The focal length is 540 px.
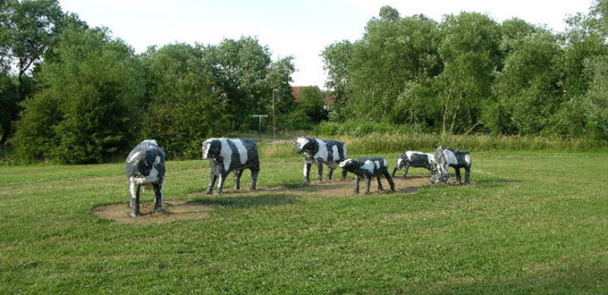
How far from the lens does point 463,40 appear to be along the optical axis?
40.5 metres

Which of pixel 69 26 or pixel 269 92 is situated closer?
pixel 69 26

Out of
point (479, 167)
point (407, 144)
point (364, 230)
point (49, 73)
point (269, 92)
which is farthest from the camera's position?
point (269, 92)

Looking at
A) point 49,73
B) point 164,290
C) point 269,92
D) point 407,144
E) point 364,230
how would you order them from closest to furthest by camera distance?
point 164,290 → point 364,230 → point 407,144 → point 49,73 → point 269,92

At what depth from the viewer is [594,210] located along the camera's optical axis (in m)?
12.6

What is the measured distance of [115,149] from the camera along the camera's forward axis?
33.2 m

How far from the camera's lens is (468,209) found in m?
12.7

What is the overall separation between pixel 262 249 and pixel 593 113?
2533 cm

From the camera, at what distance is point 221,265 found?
8.26 metres

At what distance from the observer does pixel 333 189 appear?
15.8 meters

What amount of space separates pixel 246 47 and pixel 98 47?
23.8 m

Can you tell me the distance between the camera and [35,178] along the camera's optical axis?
21.4m

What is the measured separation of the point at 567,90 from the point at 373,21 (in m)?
22.9

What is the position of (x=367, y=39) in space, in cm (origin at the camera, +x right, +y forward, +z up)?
(558, 4716, 941)

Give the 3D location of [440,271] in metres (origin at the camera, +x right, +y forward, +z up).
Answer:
(2.01, 7.98, -1.83)

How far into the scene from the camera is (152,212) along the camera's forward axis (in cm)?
1205

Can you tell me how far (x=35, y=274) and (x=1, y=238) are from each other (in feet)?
8.84

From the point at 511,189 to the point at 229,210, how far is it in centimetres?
855

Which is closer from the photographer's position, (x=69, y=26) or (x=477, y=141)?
(x=477, y=141)

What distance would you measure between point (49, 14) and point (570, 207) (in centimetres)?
4613

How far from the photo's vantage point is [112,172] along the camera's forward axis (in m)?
22.9

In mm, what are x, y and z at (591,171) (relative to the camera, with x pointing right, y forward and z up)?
(11202, 21047, -923)

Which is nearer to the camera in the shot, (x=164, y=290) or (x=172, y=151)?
(x=164, y=290)
